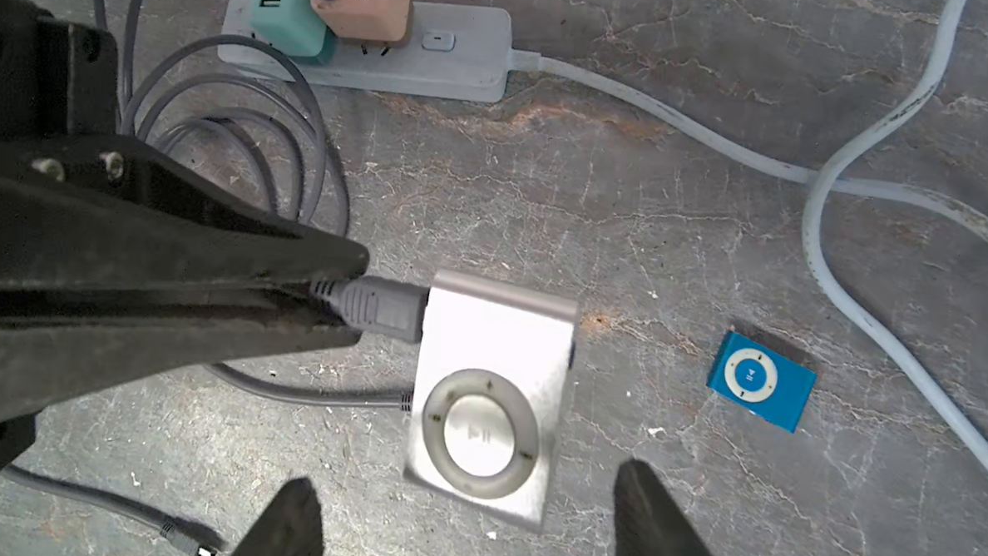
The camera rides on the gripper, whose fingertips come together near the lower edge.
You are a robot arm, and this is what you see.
Follow the gripper's pointing line: does it get within 3 cm of the white power strip at <453, 56>? Reply YES or NO.
Answer:
YES
How far to the side of the end effector does the teal charger lie? (in centimetres)
Answer:
left: 8.7
left/right + up/down from the tool axis to the plug at <370, 7>
(in centimetres)
Answer:
left: 4.4; up: 4.7
